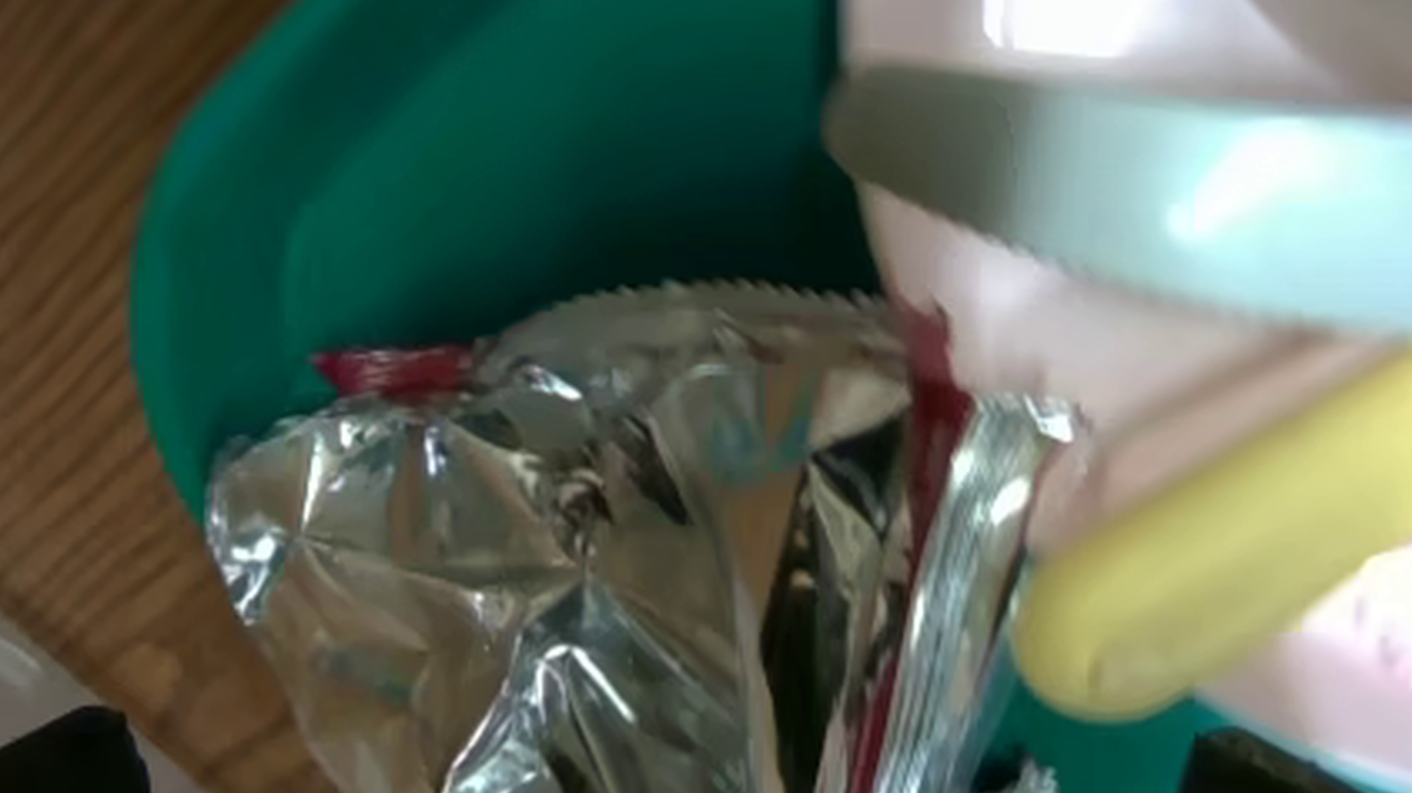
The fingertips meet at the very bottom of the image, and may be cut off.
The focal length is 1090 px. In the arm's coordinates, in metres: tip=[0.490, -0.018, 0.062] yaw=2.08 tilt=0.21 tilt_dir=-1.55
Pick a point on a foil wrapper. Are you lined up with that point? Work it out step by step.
Foil wrapper: at (617, 560)
Where the gripper would land: (701, 600)
Error right in the image ≈ -0.011 m
Error up in the image ≈ 0.001 m
Image right, in the arm's axes = (cos(yaw), sin(yaw)) = (cos(2.08), sin(2.08)) = (-0.487, 0.873)
Image up, in the arm's axes = (-sin(yaw), cos(yaw)) = (-0.873, -0.487)
Move = error right × image right + error up × image up = -0.011 × (-0.487, 0.873) + 0.001 × (-0.873, -0.487) = (0.004, -0.010) m
Goal = tip + move = (0.490, -0.018) + (0.004, -0.010) = (0.494, -0.028) m
Distance to move = √(0.004² + (-0.010)²) = 0.011 m
Lined up (within 0.02 m)? 0.011 < 0.02, so yes
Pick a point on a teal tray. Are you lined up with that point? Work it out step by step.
Teal tray: at (500, 138)
Where the gripper would land: (701, 600)
Error right in the image ≈ -0.032 m
Error up in the image ≈ 0.044 m
Image right, in the arm's axes = (cos(yaw), sin(yaw)) = (cos(2.08), sin(2.08)) = (-0.487, 0.873)
Image up, in the arm's axes = (-sin(yaw), cos(yaw)) = (-0.873, -0.487)
Move = error right × image right + error up × image up = -0.032 × (-0.487, 0.873) + 0.044 × (-0.873, -0.487) = (-0.023, -0.049) m
Goal = tip + move = (0.490, -0.018) + (-0.023, -0.049) = (0.467, -0.067) m
Distance to move = √((-0.023)² + (-0.049)²) = 0.054 m
Lined up (within 0.02 m)? 0.054 ≥ 0.02, so no
